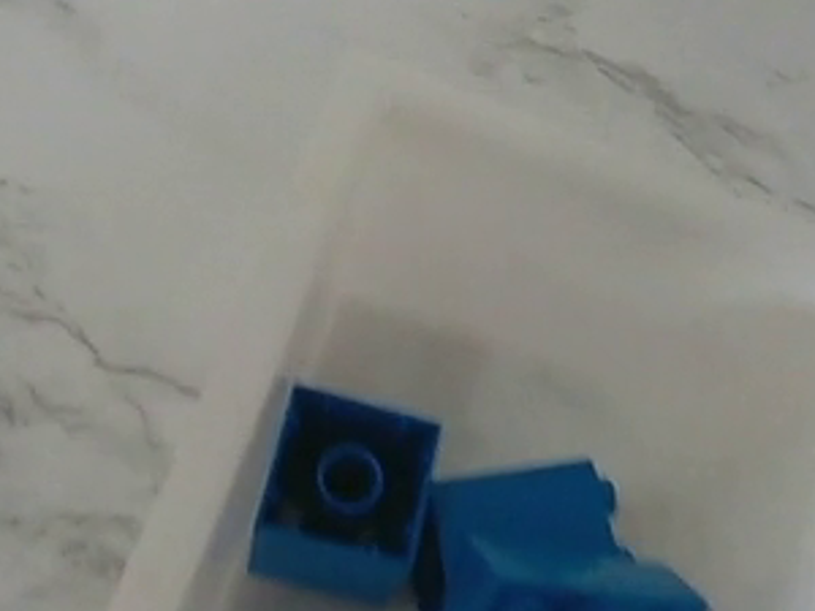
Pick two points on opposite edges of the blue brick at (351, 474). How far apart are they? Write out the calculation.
Physical span ≈ 4.2 cm
Edges: (323, 590), (369, 403)
Span in pixels = √((369 − 323)² + (590 − 403)²) = 193 px
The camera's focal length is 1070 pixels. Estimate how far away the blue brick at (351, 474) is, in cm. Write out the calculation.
Depth = focal length × physical span / span in pixels = 1070 × 4.2 / 193 = 23.3 cm
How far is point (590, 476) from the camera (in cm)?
22.9
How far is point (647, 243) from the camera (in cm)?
21.4
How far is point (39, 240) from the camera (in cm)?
26.4
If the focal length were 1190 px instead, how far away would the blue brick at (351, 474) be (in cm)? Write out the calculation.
Depth = focal length × physical span / span in pixels = 1190 × 4.2 / 193 = 25.9 cm
